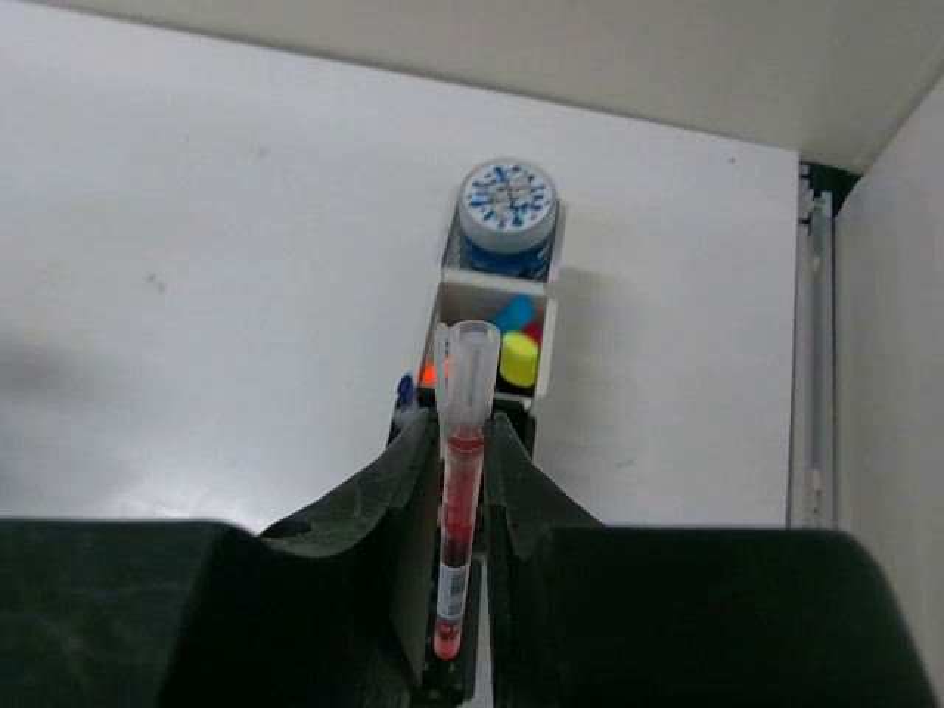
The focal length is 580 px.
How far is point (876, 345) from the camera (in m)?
0.469
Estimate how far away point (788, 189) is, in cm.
56.2
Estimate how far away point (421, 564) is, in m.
0.101
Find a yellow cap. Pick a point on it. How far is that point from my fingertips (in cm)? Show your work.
Where the fingertips would meet: pixel (462, 424), depth ≈ 14.9 cm
Yellow cap: pixel (519, 350), depth ≈ 36.9 cm
Forward = object depth - fingertip depth = 36.9 - 14.9 = 22.0 cm
Right of the fingertips ≈ 2.8 cm
Down from the fingertips ≈ -1.9 cm
Total distance = √(forward² + right² + down²) = √(22.0² + 2.8² + (-1.9)²) = 22.3 cm
